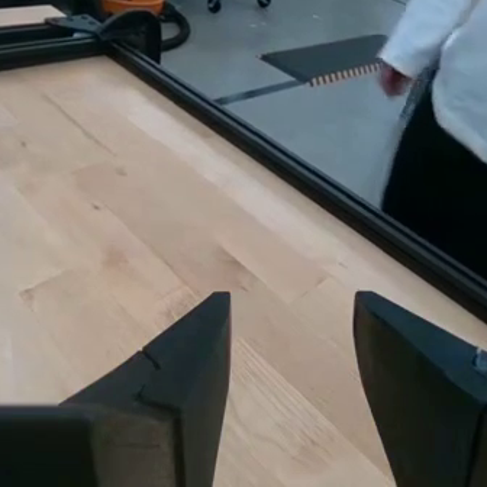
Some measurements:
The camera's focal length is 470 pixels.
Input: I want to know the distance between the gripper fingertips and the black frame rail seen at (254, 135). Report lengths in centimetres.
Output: ~38.0 cm
